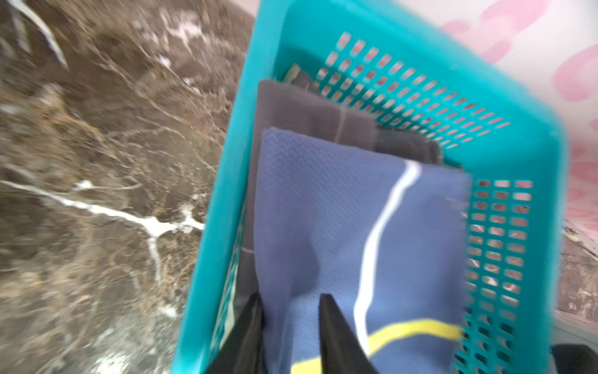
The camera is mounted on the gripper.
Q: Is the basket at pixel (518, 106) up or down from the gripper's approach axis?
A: up
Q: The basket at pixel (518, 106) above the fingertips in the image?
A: yes
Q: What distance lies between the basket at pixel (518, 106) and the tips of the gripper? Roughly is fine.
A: 8 inches
